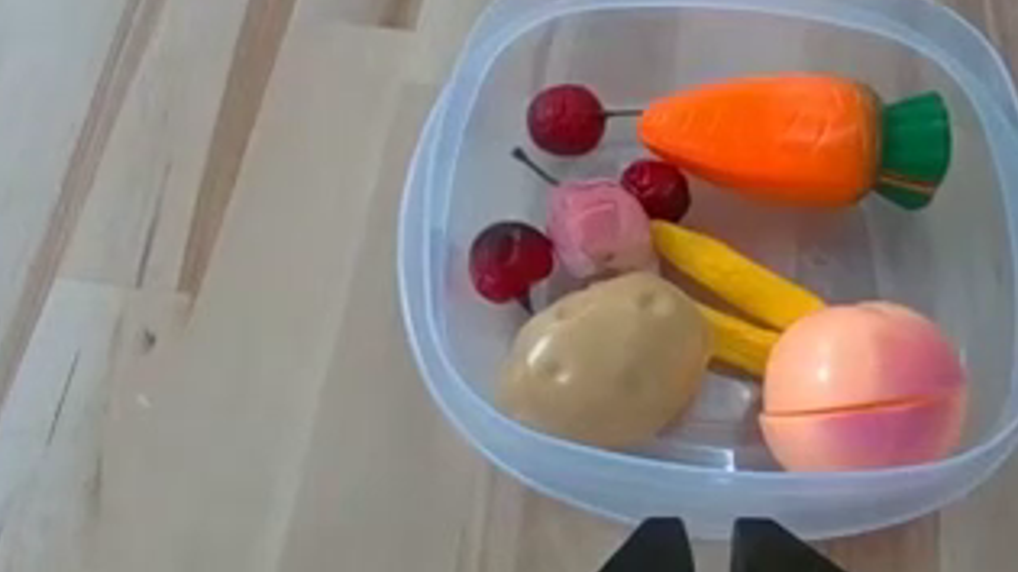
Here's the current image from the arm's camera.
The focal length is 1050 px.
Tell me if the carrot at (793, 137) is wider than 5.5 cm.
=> No
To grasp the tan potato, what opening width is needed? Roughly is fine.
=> 5 cm
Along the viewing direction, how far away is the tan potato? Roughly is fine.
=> 27 cm
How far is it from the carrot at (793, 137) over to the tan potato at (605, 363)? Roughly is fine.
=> 9 cm
